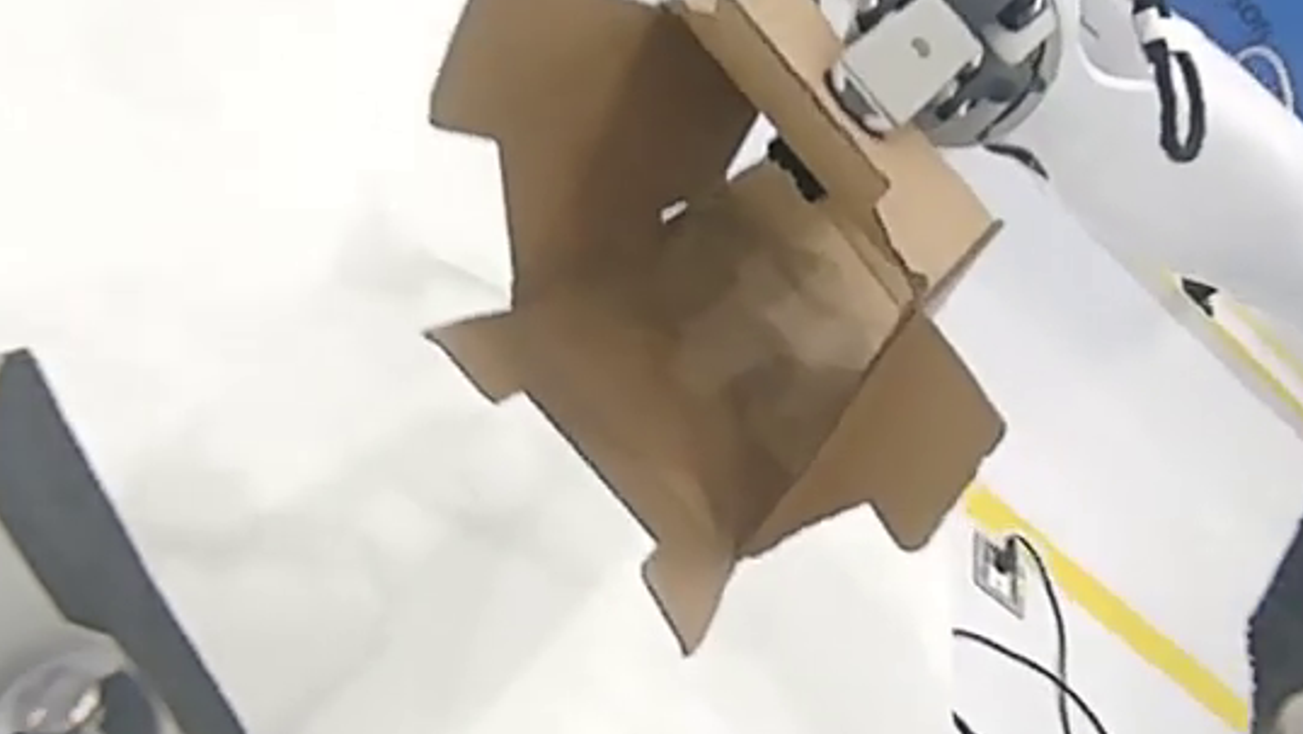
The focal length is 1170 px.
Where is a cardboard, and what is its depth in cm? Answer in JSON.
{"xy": [710, 323], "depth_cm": 31.3}
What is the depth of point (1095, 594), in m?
2.122
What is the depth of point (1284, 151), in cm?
47.2
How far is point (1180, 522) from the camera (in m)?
2.542
